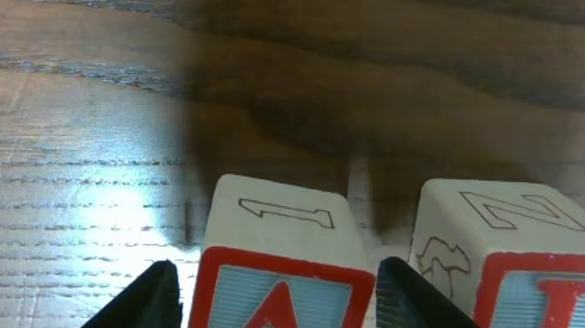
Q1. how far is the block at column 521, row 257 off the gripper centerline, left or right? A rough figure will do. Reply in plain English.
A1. 4 cm to the right, approximately.

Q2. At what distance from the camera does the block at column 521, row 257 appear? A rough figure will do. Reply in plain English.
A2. Maybe 8 cm.

